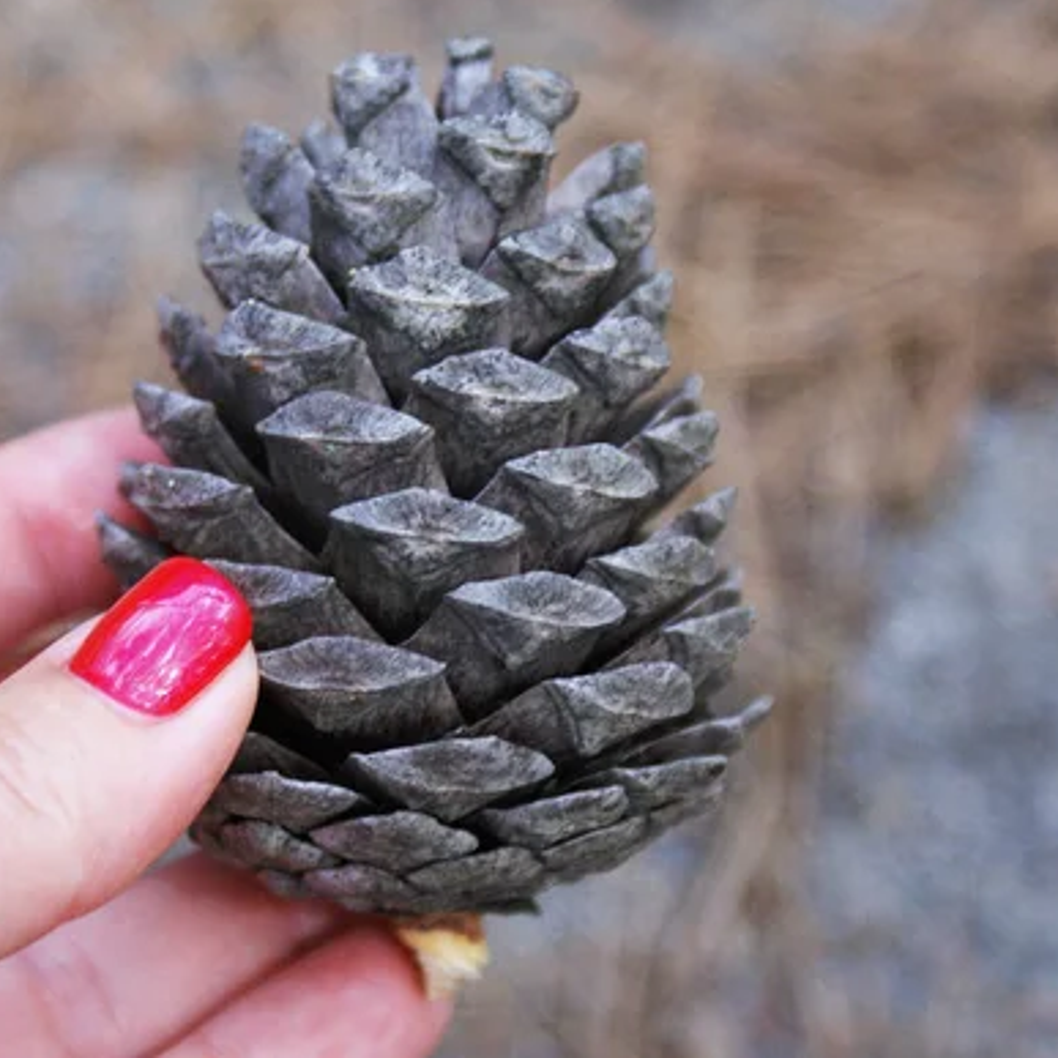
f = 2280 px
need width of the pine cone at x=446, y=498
5.0 centimeters
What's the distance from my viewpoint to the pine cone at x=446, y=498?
17.8 centimeters
